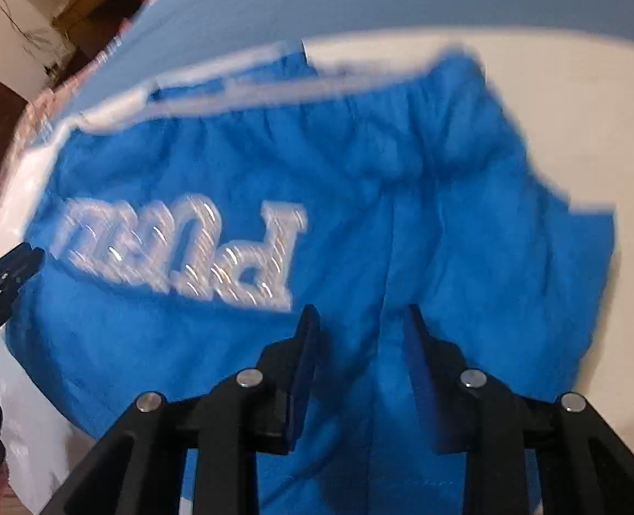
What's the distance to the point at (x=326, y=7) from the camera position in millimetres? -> Around 257 millimetres
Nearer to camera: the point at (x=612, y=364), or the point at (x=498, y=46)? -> The point at (x=612, y=364)
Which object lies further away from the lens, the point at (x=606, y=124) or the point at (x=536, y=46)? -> The point at (x=536, y=46)
